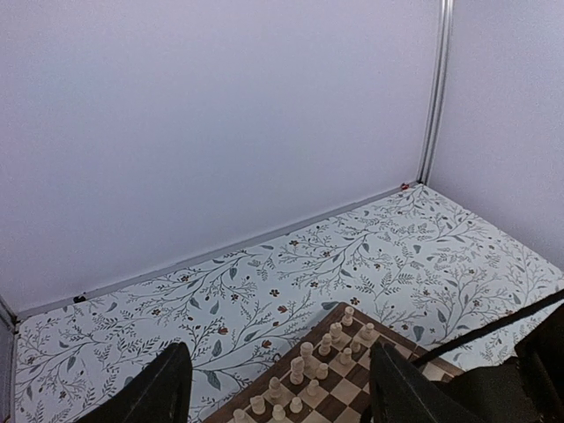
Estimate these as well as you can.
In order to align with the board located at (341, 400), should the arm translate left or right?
right

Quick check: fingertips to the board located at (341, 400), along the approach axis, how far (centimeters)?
12.4

